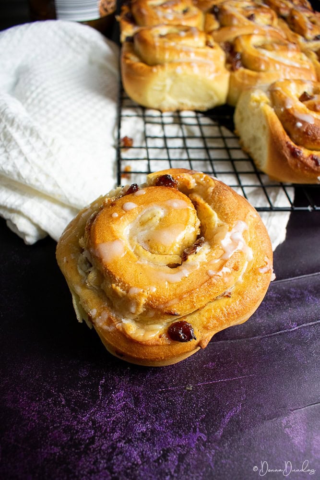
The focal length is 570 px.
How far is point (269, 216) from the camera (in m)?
0.35
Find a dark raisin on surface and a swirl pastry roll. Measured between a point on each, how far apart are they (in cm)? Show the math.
Dark raisin on surface: pixel (181, 331), depth ≈ 25.8 cm
Swirl pastry roll: pixel (166, 265), depth ≈ 26.7 cm
Difference across the image ≈ 3.0 cm
Depth difference = 26.7 - 25.8 = 0.9 cm
Straight-line distance = √(difference across the image² + depth difference²) = √(3.0² + 0.9²) = 3.1 cm
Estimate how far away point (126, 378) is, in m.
0.27
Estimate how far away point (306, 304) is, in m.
0.31
